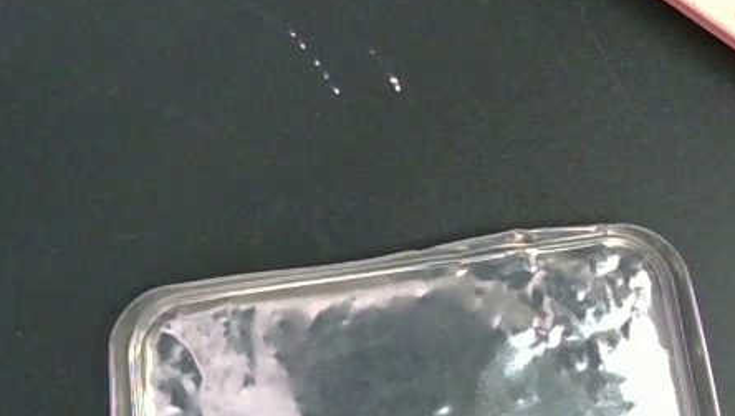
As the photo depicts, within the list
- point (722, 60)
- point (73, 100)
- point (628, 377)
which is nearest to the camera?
point (628, 377)

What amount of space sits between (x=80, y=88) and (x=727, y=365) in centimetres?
24.0

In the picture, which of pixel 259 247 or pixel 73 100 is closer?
pixel 259 247

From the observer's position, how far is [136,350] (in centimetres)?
24.0

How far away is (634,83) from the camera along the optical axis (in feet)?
0.79

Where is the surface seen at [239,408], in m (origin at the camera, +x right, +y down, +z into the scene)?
(-0.041, 0.065, 0.232)

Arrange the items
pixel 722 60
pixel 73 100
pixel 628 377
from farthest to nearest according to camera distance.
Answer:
pixel 73 100 → pixel 722 60 → pixel 628 377

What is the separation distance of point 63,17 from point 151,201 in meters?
0.08

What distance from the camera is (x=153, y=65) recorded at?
0.875 ft

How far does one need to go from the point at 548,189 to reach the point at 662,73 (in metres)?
0.06

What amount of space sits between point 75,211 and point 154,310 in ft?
0.16

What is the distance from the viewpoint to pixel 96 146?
0.862 feet

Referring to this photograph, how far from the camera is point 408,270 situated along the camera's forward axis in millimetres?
234

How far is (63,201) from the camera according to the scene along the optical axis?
0.26m

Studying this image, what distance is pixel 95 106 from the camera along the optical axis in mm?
266

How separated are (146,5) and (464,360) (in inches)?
6.69

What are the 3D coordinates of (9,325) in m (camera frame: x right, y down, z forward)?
(-0.123, 0.041, 0.252)

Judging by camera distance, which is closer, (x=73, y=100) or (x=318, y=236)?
(x=318, y=236)

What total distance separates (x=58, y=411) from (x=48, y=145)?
0.307 feet

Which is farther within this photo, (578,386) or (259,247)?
(259,247)

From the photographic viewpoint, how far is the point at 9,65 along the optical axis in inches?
10.83

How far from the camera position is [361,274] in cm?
23.6

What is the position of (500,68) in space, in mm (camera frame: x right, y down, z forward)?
(46, -47, 248)
